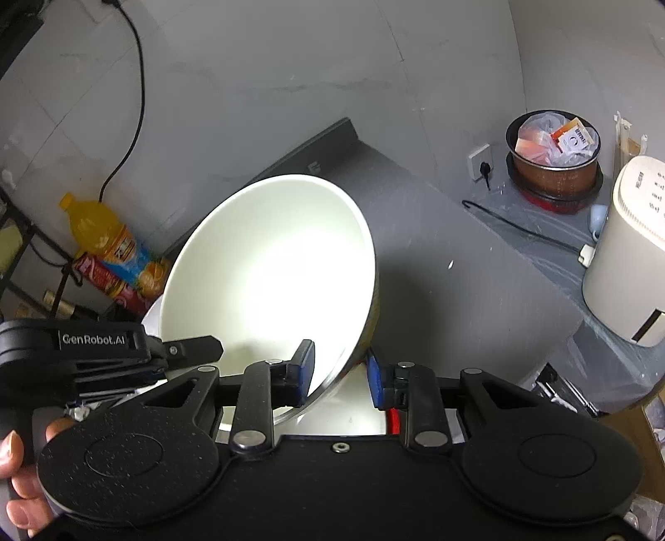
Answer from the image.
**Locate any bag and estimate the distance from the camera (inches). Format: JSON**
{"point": [552, 157], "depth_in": 19.5}

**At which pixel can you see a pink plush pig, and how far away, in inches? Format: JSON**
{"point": null, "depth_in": null}

